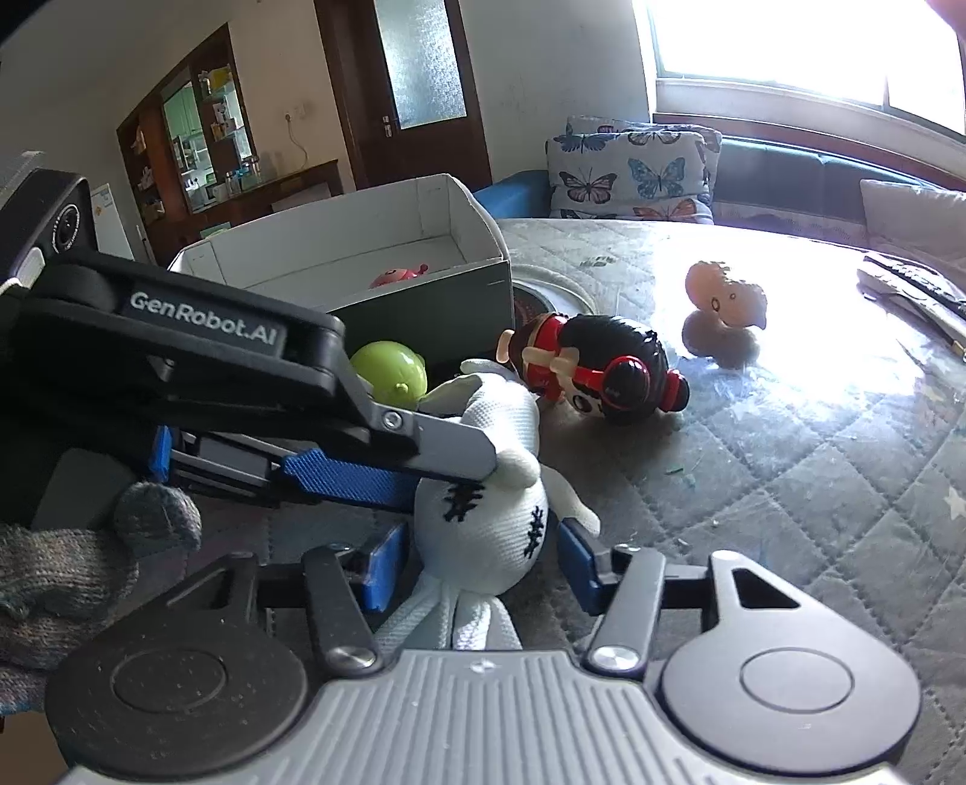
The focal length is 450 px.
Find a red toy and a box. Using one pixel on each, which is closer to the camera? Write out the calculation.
Red toy: at (608, 363), depth ≈ 18.8 cm
Box: at (317, 255), depth ≈ 40.2 cm
Comparison: 18.8 < 40.2
Answer: red toy
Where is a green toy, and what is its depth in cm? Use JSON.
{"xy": [390, 366], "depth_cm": 23.9}
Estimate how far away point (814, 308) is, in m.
0.29
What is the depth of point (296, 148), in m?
2.24
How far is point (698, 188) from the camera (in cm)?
129.0
